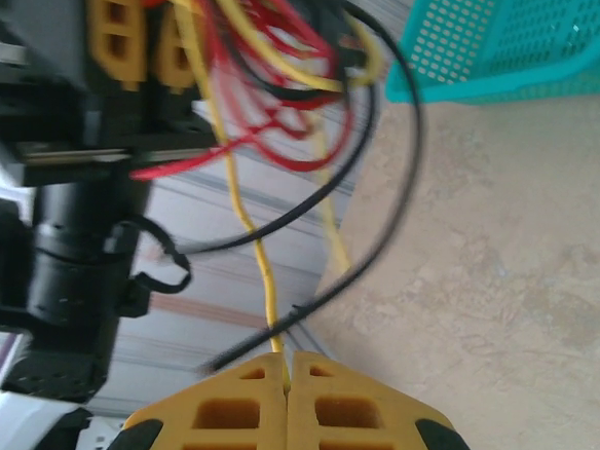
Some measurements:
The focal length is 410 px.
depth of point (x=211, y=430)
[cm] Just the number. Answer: 6.1
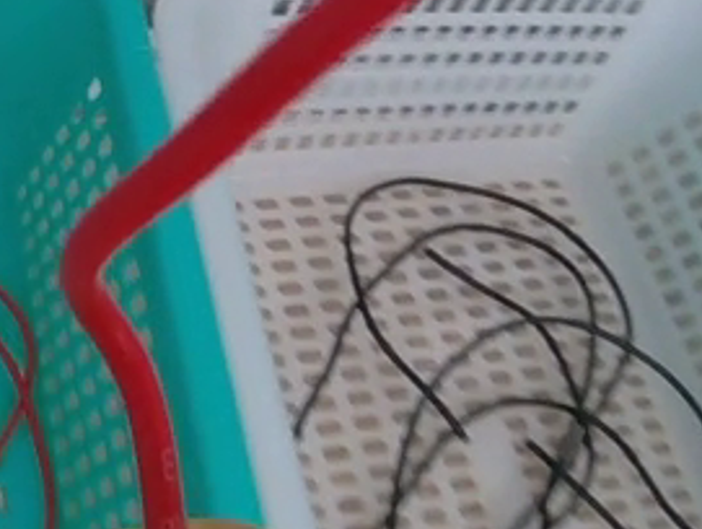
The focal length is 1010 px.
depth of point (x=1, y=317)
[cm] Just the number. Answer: 35.1
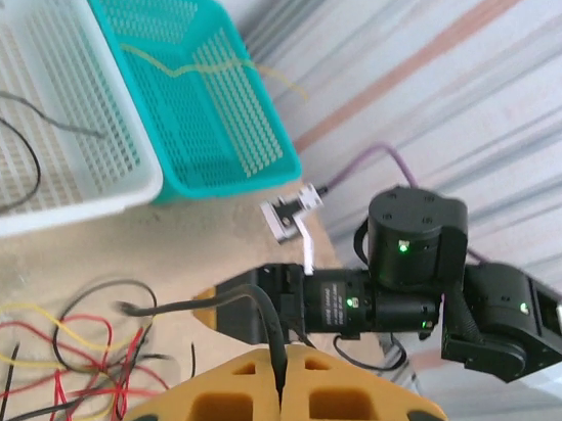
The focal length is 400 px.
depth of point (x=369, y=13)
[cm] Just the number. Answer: 76.6
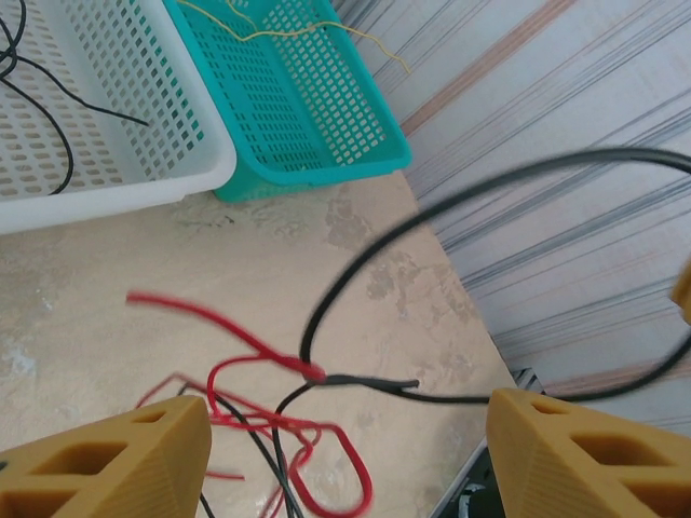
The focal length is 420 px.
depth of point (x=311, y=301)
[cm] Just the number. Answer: 46.6
